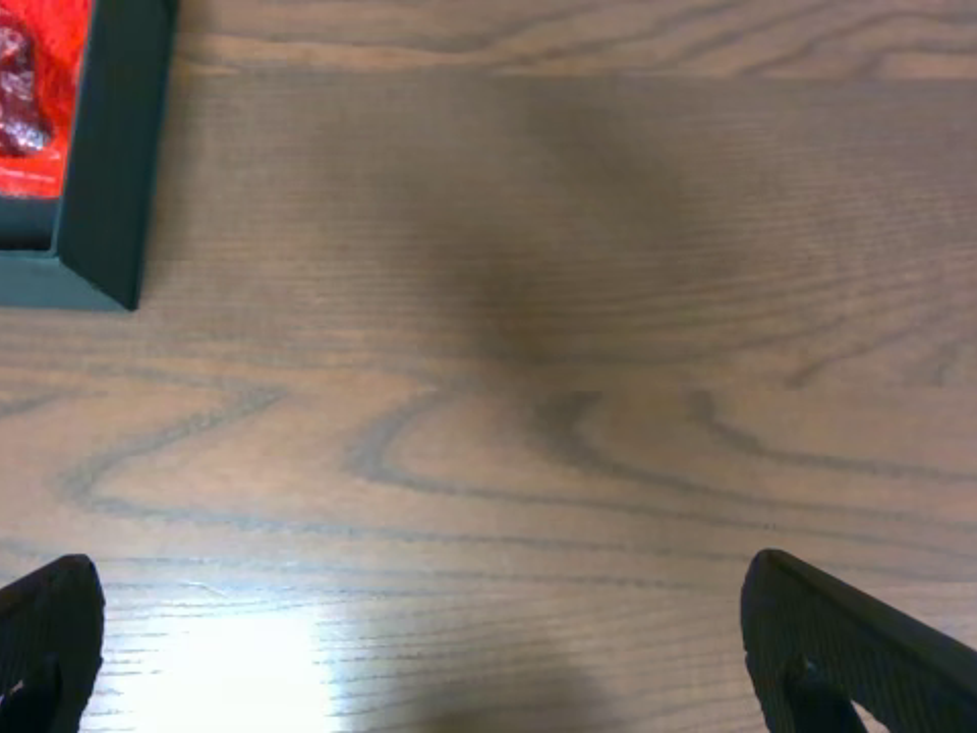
the box located at x=13, y=265 depth along approach from fingertips - 0.19m.
left or right from the jaws to the box located at x=13, y=265 - Left.
